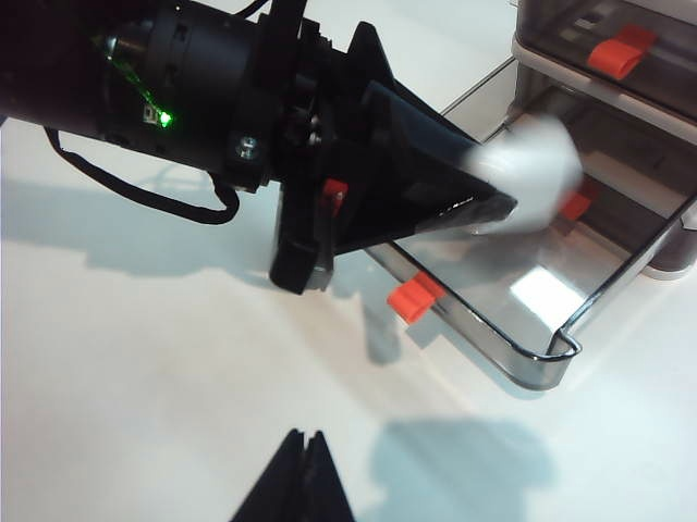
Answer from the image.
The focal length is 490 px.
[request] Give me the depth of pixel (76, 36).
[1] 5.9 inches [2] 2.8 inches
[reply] 1
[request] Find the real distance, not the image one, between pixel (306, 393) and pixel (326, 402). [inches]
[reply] 0.5 inches
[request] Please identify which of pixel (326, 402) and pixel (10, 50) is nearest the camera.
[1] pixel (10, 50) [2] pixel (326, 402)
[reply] 1
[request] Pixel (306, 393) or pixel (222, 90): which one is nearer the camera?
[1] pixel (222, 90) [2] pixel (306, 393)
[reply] 1
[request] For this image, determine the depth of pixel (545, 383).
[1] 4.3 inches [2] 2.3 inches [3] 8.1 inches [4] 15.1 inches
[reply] 3
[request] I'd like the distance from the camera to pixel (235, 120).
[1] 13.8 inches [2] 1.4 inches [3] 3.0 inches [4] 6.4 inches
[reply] 4
